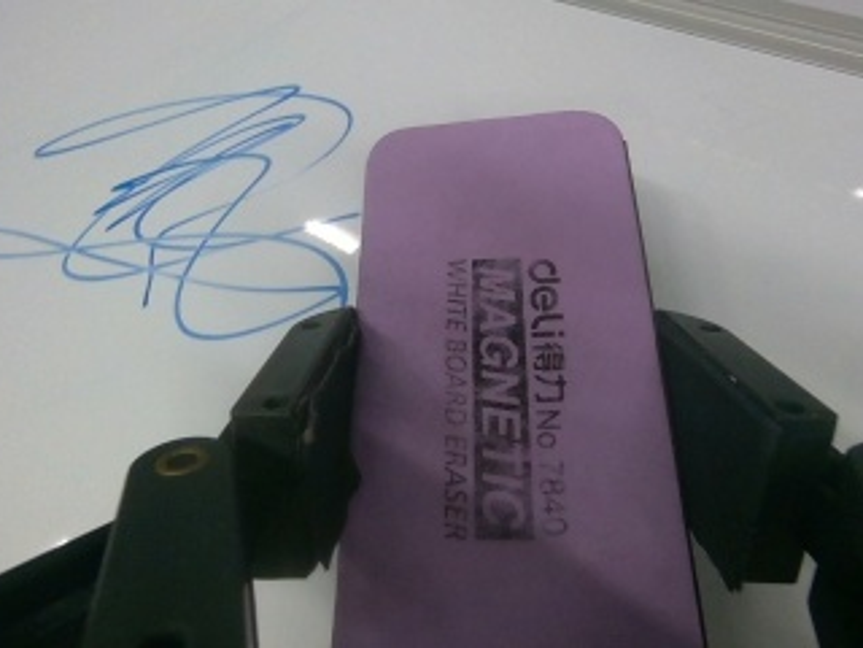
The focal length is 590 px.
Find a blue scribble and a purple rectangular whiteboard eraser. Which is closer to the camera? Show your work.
Blue scribble: at (265, 133), depth ≈ 16.1 cm
Purple rectangular whiteboard eraser: at (513, 538), depth ≈ 7.5 cm
Comparison: 7.5 < 16.1
Closer to the camera: purple rectangular whiteboard eraser
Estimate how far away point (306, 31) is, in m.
0.174
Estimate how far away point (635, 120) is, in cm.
14.7
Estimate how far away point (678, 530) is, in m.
0.074
